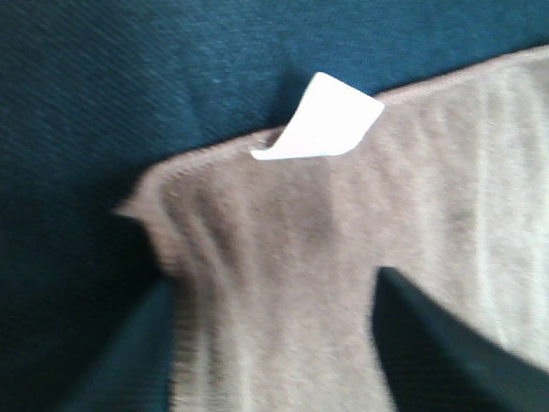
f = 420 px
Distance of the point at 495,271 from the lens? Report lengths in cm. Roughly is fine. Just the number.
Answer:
18
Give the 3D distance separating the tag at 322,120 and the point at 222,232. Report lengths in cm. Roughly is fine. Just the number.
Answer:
4
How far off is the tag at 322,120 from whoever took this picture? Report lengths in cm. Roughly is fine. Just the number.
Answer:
13
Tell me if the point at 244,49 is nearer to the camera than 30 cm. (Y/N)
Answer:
Y.
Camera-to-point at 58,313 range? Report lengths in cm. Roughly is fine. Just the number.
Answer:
10
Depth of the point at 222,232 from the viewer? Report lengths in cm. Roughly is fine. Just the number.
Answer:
12
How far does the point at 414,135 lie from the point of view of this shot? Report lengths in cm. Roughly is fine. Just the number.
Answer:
15
